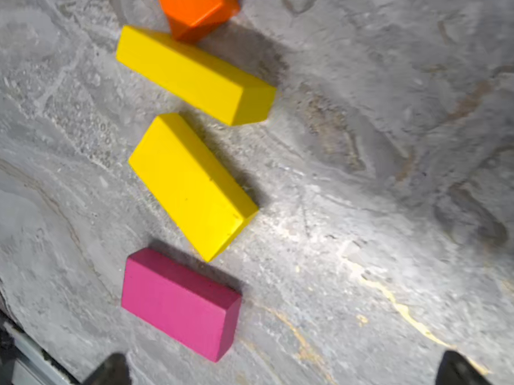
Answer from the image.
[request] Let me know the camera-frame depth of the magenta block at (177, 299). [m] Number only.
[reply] 0.18
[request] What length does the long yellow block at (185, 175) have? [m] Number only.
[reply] 0.06
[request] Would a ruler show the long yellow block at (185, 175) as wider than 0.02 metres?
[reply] Yes.
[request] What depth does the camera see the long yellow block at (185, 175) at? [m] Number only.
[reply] 0.17
